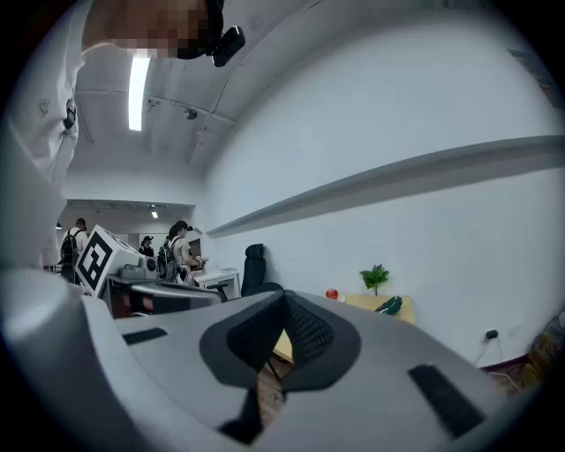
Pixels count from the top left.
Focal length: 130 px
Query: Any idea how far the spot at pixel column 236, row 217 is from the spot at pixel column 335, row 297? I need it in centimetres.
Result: 138.4 centimeters
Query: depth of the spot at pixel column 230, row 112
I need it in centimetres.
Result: 166.5 centimeters
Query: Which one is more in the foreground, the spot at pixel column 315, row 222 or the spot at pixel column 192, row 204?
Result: The spot at pixel column 315, row 222
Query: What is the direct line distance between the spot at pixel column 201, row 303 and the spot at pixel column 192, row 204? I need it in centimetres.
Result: 327.4 centimeters
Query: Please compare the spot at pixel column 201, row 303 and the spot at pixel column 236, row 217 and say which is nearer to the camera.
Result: The spot at pixel column 201, row 303
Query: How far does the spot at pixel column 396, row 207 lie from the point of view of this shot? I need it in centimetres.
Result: 64.9 centimeters
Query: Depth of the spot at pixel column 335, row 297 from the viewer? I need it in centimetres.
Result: 75.6 centimeters
